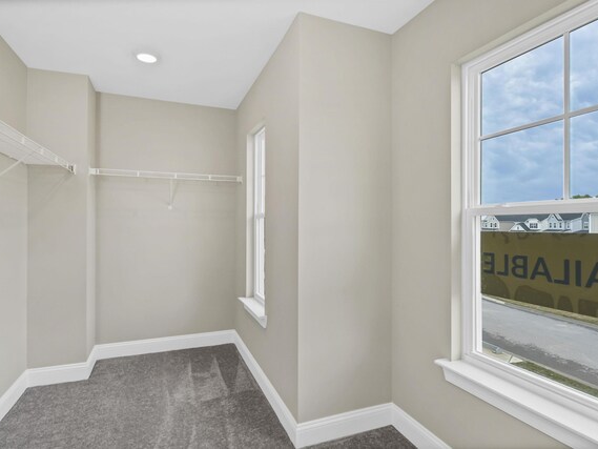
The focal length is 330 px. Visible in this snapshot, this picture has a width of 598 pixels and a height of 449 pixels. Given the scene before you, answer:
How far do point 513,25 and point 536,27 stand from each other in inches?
3.4

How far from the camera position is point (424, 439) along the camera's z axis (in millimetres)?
1830

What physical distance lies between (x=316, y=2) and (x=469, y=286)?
1736 millimetres

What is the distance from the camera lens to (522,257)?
1.40m

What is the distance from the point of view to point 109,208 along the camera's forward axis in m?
3.17

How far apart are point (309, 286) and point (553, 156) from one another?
1.31 m

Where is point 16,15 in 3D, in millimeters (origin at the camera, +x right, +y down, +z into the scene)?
(-1707, -1263, 1988)

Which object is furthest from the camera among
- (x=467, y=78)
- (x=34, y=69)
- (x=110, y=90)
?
(x=110, y=90)

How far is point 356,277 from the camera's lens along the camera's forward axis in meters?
2.02

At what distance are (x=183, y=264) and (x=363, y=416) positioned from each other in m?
2.27

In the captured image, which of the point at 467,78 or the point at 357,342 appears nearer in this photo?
the point at 467,78

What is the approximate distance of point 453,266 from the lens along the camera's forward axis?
5.46ft

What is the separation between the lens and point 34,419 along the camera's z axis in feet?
7.20

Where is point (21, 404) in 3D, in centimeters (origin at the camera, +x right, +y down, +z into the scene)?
(-200, 130, 237)

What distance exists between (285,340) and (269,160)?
1269 mm

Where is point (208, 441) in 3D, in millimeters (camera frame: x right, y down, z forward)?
(-541, 1299, 1960)

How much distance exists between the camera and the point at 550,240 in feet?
4.23

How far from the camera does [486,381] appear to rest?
1.47 metres

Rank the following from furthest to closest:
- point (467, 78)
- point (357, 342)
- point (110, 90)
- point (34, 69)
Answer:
point (110, 90) > point (34, 69) > point (357, 342) > point (467, 78)

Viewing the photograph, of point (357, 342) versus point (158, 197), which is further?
point (158, 197)

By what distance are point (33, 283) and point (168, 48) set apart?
6.94 feet

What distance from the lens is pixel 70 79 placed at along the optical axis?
8.91 feet

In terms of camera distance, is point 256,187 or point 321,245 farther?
point 256,187
